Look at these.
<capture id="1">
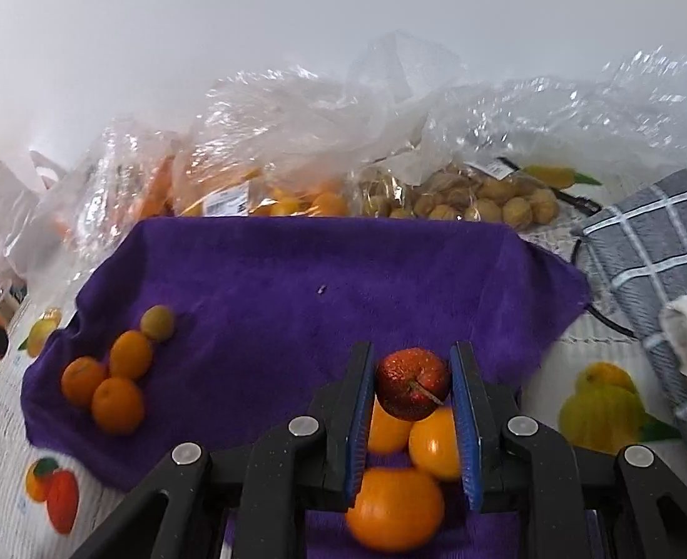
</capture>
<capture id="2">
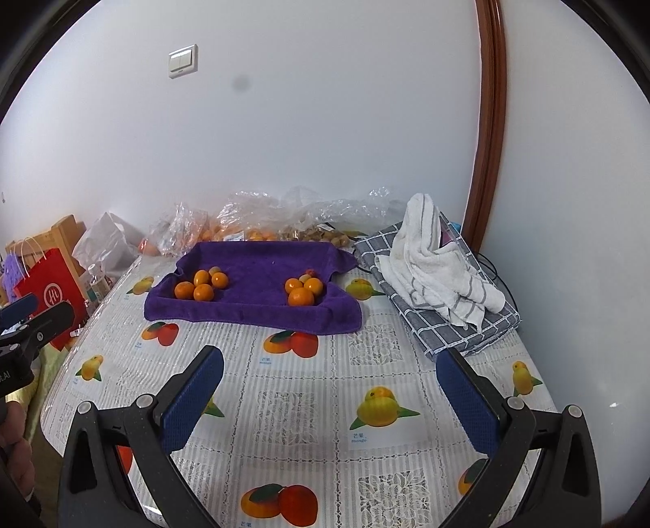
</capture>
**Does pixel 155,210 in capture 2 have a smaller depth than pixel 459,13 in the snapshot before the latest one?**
no

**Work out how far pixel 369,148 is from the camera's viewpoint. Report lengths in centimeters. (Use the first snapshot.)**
28.6 centimetres

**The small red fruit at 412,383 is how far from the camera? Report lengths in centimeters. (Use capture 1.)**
11.2 centimetres

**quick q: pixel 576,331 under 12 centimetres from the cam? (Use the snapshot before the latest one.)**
no

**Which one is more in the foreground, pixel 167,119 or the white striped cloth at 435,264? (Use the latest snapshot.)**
the white striped cloth at 435,264

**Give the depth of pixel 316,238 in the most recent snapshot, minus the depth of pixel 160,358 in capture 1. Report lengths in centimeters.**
32.6 centimetres

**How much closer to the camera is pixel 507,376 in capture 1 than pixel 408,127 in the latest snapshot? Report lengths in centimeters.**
35.7 centimetres

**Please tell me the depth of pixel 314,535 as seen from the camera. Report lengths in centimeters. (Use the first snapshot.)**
15.7 centimetres

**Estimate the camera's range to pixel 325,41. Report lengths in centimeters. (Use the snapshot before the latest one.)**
30.3 centimetres

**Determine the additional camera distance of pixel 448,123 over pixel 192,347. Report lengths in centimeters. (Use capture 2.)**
15.4 centimetres

